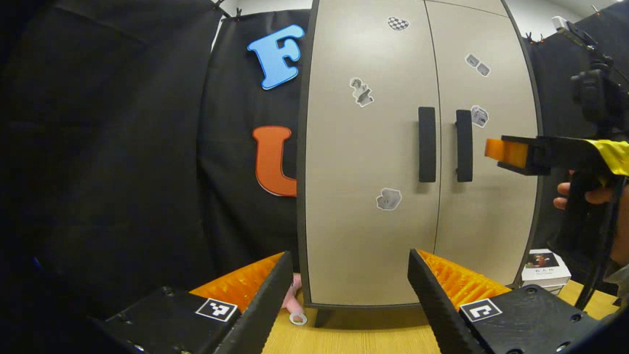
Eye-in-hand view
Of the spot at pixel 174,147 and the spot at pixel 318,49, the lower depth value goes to the spot at pixel 318,49.
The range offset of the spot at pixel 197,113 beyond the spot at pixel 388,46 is 45.4cm.
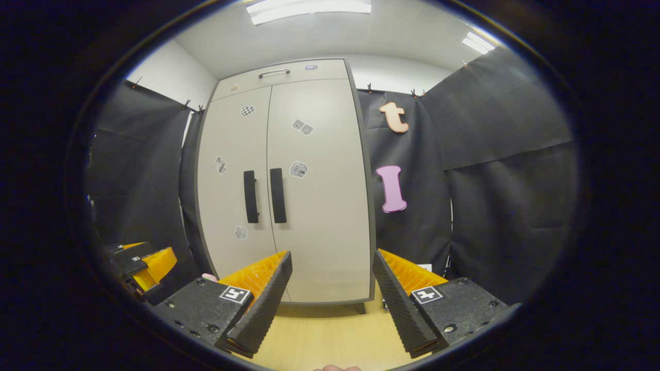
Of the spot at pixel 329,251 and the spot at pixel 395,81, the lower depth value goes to the spot at pixel 329,251.
